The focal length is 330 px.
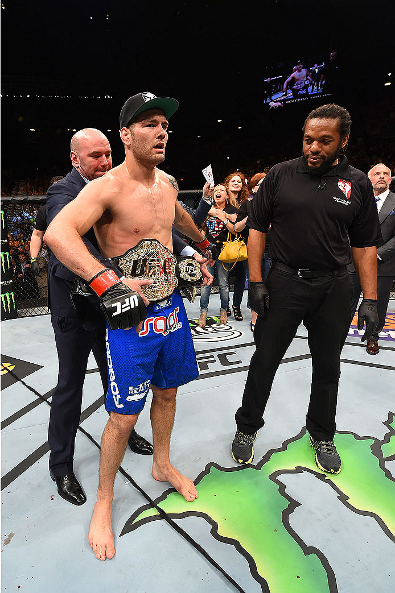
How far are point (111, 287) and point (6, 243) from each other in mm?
4248

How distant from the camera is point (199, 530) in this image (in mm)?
1403

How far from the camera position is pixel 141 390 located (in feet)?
4.33

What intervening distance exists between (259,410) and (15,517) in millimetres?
1248

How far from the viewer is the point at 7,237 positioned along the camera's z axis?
4.54m

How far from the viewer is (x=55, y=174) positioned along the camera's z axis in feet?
40.0

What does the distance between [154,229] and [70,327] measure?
0.63 metres

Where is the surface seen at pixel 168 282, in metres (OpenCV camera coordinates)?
(-0.12, -0.06, 1.33)

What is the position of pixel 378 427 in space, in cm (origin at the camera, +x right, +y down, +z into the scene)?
(113, 82, 207)

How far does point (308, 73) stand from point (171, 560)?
12210 millimetres

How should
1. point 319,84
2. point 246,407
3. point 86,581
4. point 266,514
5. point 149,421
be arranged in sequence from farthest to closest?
1. point 319,84
2. point 149,421
3. point 246,407
4. point 266,514
5. point 86,581

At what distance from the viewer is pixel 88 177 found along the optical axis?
5.41 feet

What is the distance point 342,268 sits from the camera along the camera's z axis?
5.42ft

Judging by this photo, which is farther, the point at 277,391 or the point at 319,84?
the point at 319,84

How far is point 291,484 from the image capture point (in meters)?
1.66

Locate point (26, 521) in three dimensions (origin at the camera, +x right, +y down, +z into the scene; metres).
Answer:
(-0.75, 0.99, 1.46)

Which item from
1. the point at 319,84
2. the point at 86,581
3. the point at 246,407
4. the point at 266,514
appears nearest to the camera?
the point at 86,581

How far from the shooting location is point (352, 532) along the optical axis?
1.40 meters

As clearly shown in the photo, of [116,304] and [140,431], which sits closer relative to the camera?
[116,304]

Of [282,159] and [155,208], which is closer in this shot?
[155,208]

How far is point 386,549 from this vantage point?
132cm

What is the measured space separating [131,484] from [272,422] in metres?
0.96

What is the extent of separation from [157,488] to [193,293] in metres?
0.98
